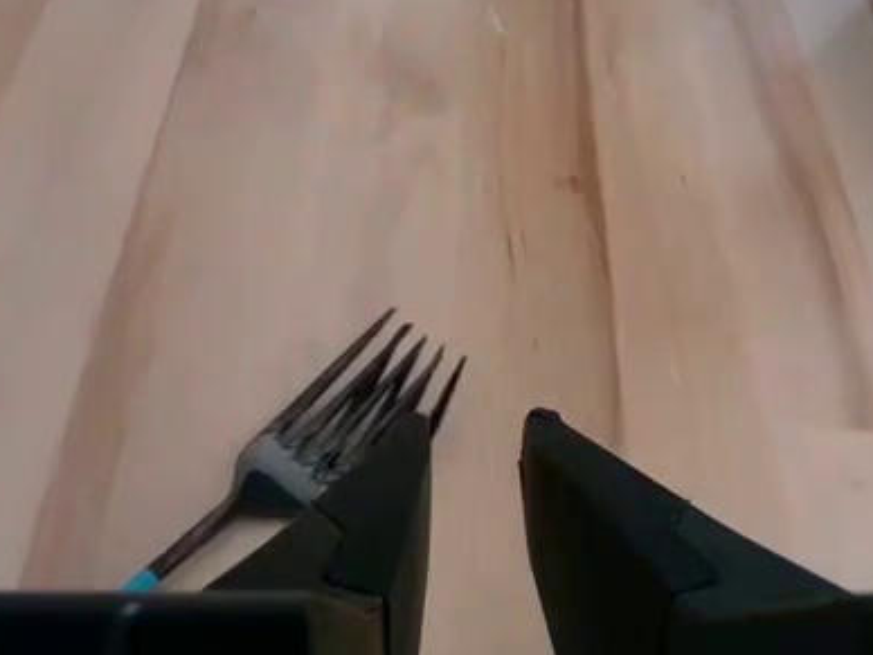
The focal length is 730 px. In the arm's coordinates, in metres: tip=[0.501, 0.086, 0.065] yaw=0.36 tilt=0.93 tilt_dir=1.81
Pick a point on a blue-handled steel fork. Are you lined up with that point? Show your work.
Blue-handled steel fork: at (336, 428)
Where the gripper would land if it went straight down: (411, 556)
Offset right in the picture: about -0.019 m
Offset up in the picture: about 0.029 m
Picture right, in the arm's axes = (cos(yaw), sin(yaw)) = (cos(0.36), sin(0.36)) = (0.936, 0.352)
Picture up, in the arm's axes = (-sin(yaw), cos(yaw)) = (-0.352, 0.936)
Move = offset right * picture right + offset up * picture up = -0.019 * (0.936, 0.352) + 0.029 * (-0.352, 0.936) = (-0.028, 0.020) m
New position = tip + move = (0.501, 0.086) + (-0.028, 0.020) = (0.473, 0.106) m
Length of the move = sqrt((-0.028)^2 + 0.020^2) = 0.034 m
Lined up (within 0.02 m)? 0.034 >= 0.02, so no
